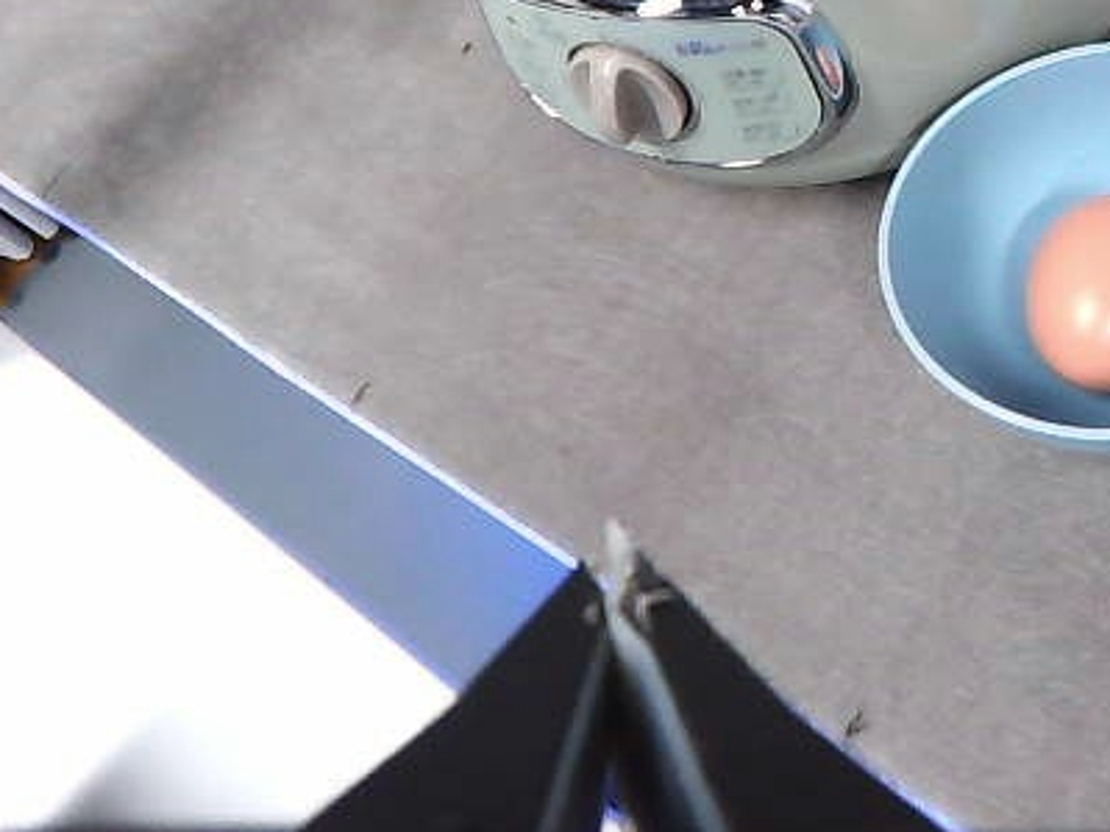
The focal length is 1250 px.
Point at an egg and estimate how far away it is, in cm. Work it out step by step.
Pixel: (1103, 290)
Edge pixels: (1107, 196), (1107, 390)
Span in pixels = 390 − 196 = 194 px
Actual span ≈ 5.6 cm
Distance = focal length × actual span ÷ span in pixels = 1250 × 5.6 ÷ 194 = 36.1 cm
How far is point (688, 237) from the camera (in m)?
0.449
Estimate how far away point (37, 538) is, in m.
0.502
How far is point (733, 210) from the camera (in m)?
0.447
